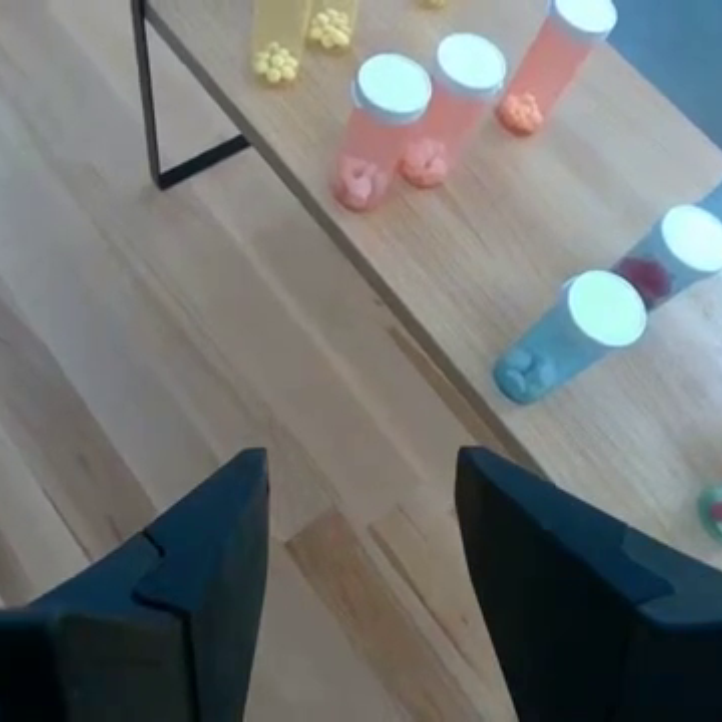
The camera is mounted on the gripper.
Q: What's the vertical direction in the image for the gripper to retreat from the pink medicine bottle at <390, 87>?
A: down
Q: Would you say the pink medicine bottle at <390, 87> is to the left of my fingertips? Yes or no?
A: no
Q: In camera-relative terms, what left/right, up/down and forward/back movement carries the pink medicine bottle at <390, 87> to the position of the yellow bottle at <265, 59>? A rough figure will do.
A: 0.05 meters left; 0.04 meters up; 0.07 meters forward
